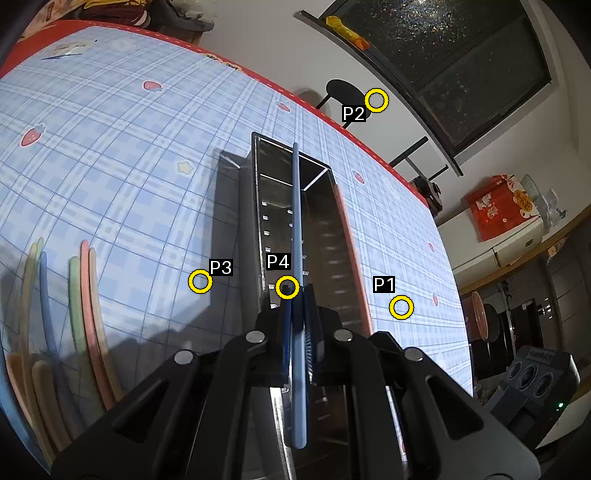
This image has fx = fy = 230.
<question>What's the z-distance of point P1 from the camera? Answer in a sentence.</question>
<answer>That's 277 millimetres.</answer>
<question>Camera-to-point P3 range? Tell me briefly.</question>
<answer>About 143 millimetres.</answer>
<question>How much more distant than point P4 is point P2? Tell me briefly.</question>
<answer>Something like 927 millimetres.</answer>
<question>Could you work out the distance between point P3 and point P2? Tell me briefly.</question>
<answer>1303 millimetres or so.</answer>
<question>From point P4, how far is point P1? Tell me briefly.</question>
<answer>About 229 millimetres apart.</answer>
